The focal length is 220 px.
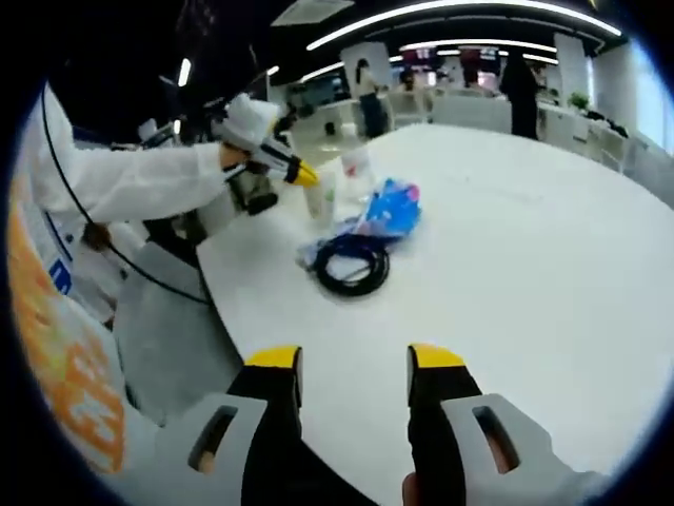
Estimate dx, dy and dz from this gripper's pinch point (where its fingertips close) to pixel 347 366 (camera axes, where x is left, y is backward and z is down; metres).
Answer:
(0.014, -0.105, 0.084)

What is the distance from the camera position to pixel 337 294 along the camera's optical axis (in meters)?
0.318

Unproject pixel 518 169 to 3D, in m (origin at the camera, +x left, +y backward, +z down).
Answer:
(-0.490, -0.480, -0.223)

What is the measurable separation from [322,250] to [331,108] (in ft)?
15.889

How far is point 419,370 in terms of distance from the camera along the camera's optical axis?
0.082 meters

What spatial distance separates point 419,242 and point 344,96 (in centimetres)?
509.7

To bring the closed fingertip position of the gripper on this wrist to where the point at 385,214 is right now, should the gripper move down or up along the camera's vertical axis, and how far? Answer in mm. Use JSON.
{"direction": "up", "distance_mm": 109}

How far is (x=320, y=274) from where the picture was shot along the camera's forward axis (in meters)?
0.322

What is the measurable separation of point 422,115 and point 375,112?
1.270m

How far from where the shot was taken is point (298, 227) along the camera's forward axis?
486mm

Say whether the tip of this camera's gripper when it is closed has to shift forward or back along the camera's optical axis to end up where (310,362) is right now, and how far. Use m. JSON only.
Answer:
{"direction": "forward", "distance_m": 0.117}

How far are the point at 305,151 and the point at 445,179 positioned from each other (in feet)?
14.019

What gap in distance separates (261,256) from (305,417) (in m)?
0.326

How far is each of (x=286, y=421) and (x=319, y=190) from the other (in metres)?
0.378

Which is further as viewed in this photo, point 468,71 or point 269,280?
point 468,71

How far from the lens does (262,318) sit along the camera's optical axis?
0.313 m

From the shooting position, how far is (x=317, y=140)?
4688 millimetres

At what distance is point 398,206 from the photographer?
38.6 cm

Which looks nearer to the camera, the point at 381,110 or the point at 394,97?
the point at 394,97

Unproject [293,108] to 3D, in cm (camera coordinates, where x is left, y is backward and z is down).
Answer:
(131.7, -440.9, -325.0)

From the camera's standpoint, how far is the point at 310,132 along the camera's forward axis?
182.74 inches

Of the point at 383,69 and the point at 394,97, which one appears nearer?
the point at 394,97

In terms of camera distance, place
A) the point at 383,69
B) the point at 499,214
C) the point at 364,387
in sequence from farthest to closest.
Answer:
the point at 383,69
the point at 499,214
the point at 364,387

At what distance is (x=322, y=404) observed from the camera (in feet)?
0.658

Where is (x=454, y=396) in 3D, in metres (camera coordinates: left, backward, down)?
(-0.038, -0.060, 0.054)

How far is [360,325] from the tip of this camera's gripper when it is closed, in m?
0.151

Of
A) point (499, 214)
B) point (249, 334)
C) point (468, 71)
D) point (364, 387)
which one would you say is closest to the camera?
point (364, 387)
